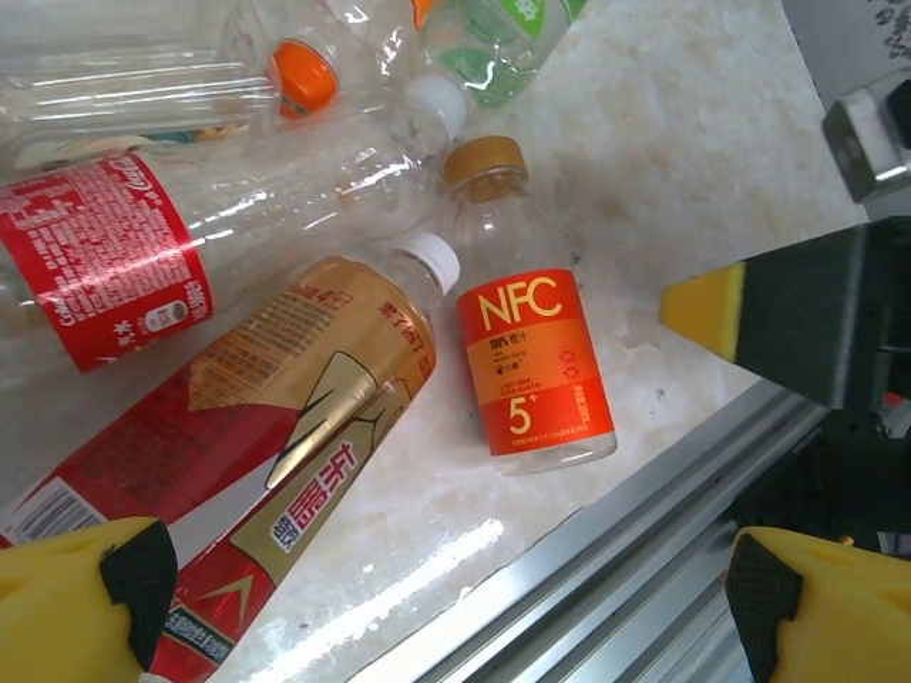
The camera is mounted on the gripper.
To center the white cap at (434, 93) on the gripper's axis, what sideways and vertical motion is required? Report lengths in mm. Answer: 8 left; 64 up
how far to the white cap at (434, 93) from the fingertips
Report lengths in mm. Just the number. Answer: 221
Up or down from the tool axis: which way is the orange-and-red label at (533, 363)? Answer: down
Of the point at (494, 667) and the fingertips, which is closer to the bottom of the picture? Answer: the point at (494, 667)
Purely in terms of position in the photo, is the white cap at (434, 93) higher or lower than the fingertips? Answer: higher
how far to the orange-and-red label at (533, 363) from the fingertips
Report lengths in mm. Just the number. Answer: 151
